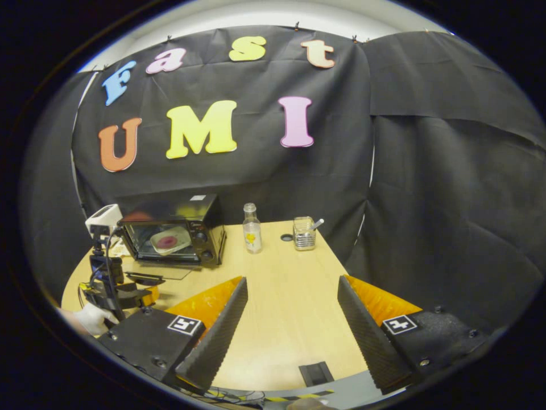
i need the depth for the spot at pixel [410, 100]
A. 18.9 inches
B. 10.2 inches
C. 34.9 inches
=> A.
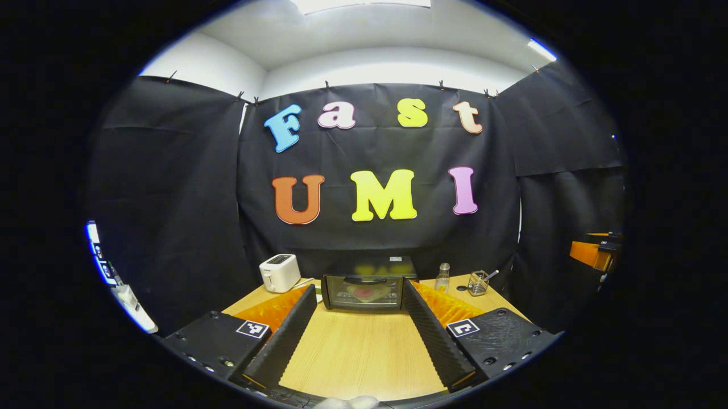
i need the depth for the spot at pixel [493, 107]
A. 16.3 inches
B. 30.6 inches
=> B.
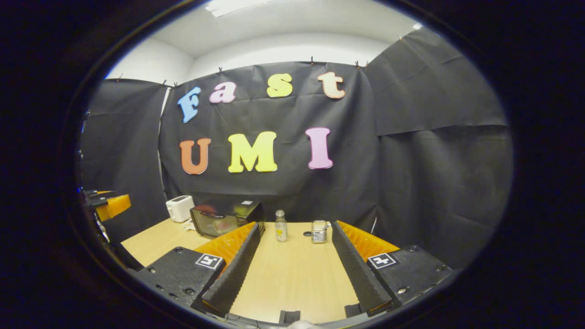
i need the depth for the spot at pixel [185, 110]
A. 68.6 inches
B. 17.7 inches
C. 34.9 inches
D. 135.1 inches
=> C.
